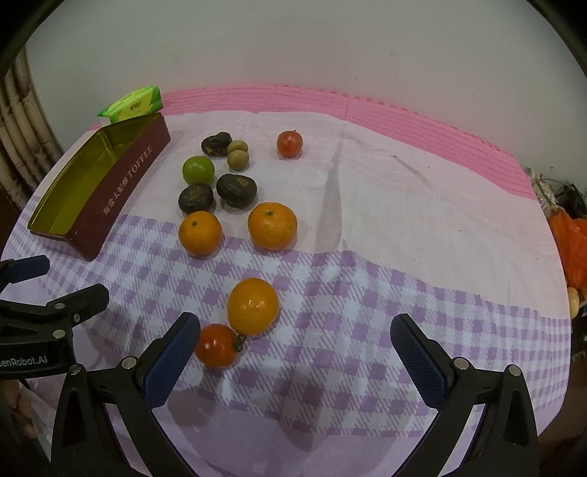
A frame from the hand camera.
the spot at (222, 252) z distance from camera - 19cm.
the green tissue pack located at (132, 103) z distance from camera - 30cm.
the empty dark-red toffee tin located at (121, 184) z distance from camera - 21cm.
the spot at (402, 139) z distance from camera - 31cm.
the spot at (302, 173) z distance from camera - 25cm.
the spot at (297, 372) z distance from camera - 14cm.
